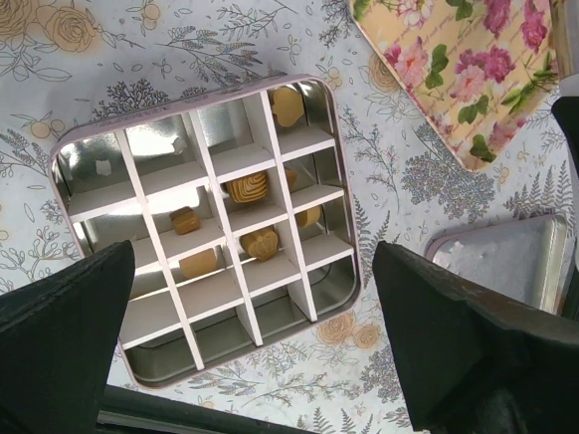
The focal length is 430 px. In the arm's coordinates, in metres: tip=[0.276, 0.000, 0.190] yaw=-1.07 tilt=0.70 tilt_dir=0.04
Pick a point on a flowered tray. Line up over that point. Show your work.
Flowered tray: pixel (462, 48)
Going straight down, the gripper lands at: (182, 177)
Offset right in the image ≈ 0.249 m
Offset up in the image ≈ 0.089 m
Image right, in the arm's axes = (cos(yaw), sin(yaw)) = (cos(-1.07), sin(-1.07)) = (0.480, -0.877)
Image up, in the arm's axes = (-sin(yaw), cos(yaw)) = (0.877, 0.480)
Move = offset right · image right + offset up · image up = 0.249 · (0.480, -0.877) + 0.089 · (0.877, 0.480) = (0.198, -0.176) m
New position = tip + move = (0.276, 0.000) + (0.198, -0.176) = (0.474, -0.176) m
Length of the move = √(0.198² + (-0.176)²) = 0.265 m
Lined up before moving (within 0.02 m)? 0.265 ≥ 0.02, so no
